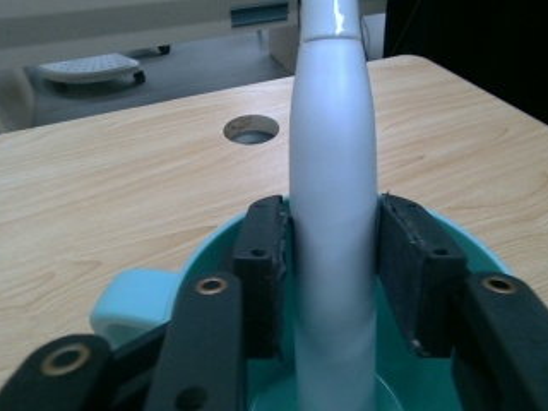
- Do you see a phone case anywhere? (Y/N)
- N
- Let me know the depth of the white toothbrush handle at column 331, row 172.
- 8.5 cm
